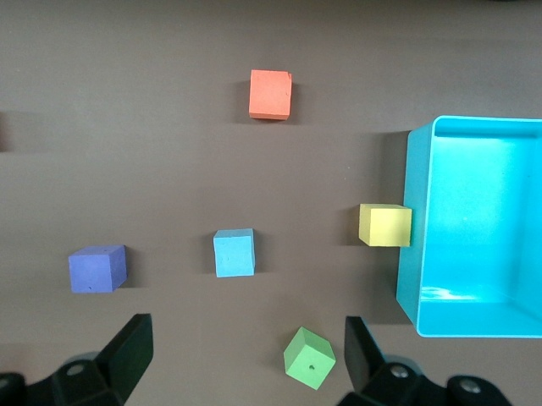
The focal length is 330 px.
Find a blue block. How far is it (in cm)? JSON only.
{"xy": [234, 244], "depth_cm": 49.7}
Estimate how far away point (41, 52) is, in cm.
50.9
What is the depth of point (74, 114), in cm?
52.1
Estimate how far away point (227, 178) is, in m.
0.542
